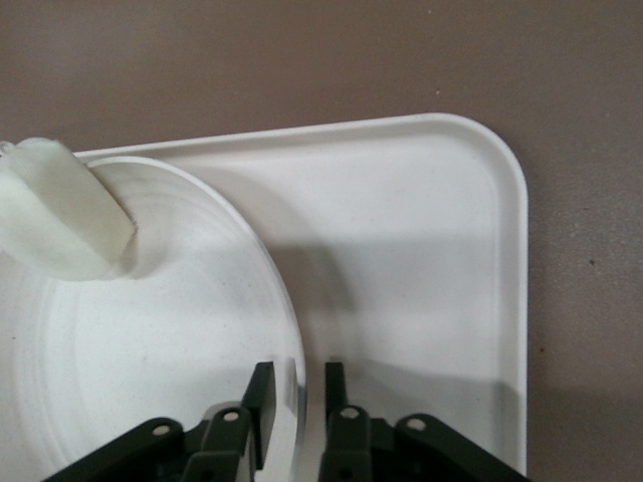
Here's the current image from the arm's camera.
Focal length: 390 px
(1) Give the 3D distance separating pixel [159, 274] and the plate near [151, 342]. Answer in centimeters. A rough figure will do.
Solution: 4 cm
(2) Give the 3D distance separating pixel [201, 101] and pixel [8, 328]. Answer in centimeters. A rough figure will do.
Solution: 17 cm
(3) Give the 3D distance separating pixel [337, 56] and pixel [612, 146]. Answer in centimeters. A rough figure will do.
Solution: 12 cm
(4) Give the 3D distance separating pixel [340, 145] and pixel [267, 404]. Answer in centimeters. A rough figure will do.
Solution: 11 cm
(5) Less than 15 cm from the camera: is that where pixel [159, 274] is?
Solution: no
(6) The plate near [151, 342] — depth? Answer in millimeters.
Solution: 198 mm
